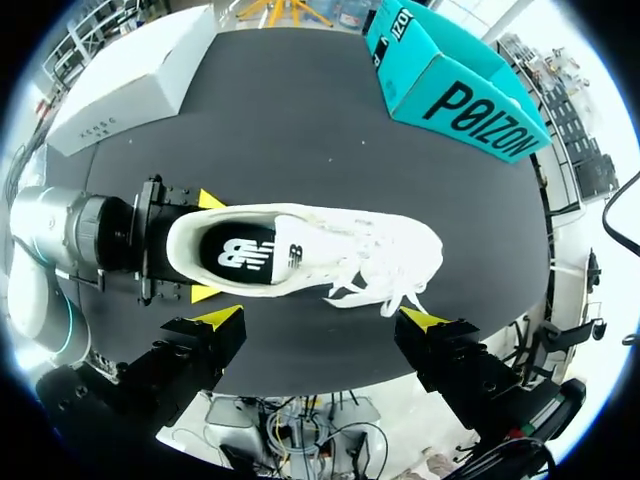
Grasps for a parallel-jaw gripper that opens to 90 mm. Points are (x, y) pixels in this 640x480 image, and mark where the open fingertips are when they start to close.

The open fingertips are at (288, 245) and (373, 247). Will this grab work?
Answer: No

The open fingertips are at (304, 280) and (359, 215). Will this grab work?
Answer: No

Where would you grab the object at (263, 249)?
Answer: [[321, 289], [343, 206]]

